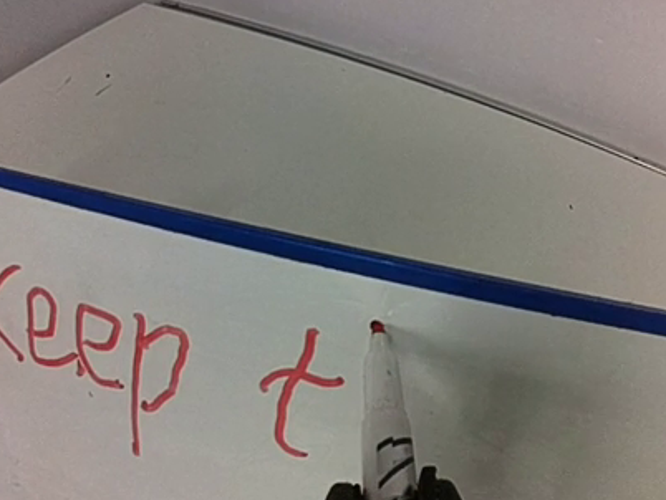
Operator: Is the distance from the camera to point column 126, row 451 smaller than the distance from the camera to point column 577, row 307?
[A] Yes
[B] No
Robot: B
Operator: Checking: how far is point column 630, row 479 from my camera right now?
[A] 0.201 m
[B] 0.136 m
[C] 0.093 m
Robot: B
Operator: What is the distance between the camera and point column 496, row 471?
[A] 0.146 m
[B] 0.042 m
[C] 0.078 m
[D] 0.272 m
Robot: A
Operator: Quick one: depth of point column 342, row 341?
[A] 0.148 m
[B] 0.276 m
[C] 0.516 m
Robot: A
